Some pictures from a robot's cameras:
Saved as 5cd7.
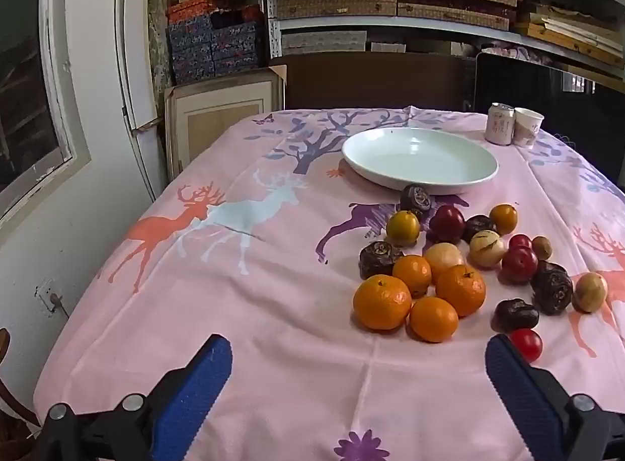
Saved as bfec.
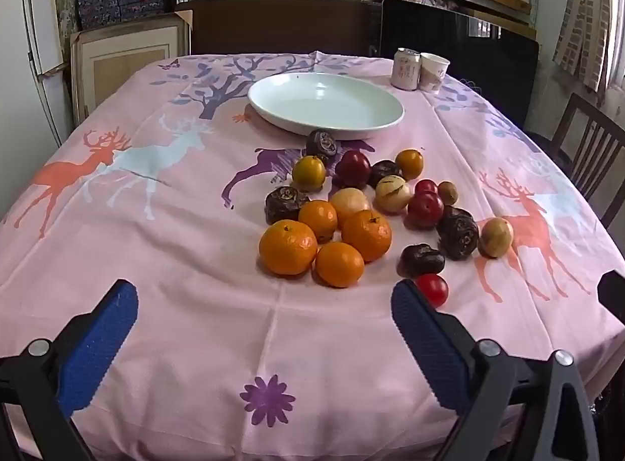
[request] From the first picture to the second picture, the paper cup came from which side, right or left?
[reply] right
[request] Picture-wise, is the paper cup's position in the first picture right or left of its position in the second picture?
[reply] right
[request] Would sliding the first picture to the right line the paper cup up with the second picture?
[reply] no
